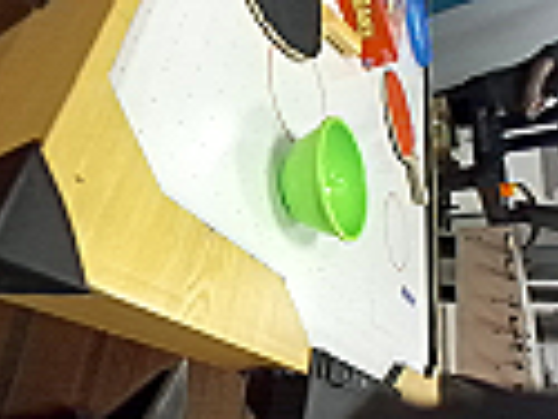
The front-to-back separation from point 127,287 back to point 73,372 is 73.4cm.
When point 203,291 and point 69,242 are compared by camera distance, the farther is point 203,291.
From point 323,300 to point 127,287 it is 26.6cm.
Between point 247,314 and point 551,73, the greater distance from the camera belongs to point 551,73.
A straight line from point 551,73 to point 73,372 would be 227.9cm long.
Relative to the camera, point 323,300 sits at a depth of 44.2cm.
